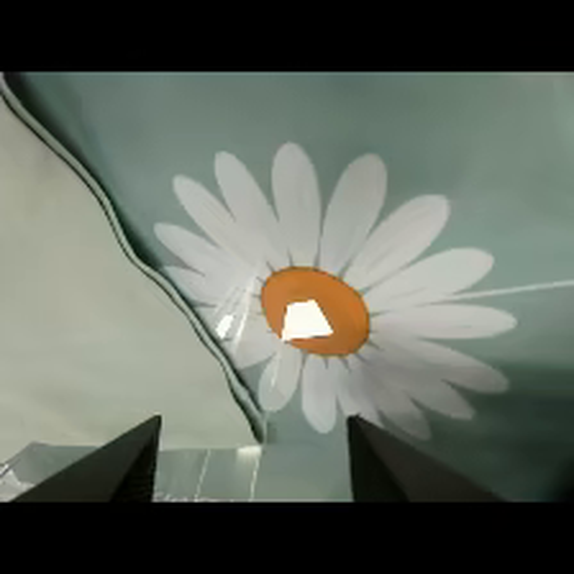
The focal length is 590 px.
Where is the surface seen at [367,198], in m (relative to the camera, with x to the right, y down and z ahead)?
(0.035, -0.036, 0.175)

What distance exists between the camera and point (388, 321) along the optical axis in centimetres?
20.6

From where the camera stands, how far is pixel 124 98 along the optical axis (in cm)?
18.5

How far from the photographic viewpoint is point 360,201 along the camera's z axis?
177 mm

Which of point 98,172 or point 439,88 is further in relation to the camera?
point 98,172

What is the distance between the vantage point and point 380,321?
0.207 m

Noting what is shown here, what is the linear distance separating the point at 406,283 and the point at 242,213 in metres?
0.059

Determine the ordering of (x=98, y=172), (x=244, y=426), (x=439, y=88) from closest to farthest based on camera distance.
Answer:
(x=439, y=88) < (x=98, y=172) < (x=244, y=426)

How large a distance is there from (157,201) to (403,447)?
0.117 m

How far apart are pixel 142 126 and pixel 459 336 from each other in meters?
0.126

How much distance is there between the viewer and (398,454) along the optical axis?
0.525 feet

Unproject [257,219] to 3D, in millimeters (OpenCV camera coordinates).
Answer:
(3, -34, 197)

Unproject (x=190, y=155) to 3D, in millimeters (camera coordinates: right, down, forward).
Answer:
(-19, -53, 189)

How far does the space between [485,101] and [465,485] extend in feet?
0.307

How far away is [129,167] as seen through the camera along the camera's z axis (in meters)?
0.203

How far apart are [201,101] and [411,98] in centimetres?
6.3

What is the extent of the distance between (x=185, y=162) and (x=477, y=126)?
0.090 meters

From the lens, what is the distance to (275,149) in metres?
0.176

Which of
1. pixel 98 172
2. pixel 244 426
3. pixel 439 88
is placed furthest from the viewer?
pixel 244 426

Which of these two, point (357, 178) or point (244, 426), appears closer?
point (357, 178)

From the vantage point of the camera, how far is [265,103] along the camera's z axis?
6.58 inches

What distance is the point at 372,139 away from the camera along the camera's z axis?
6.38 inches
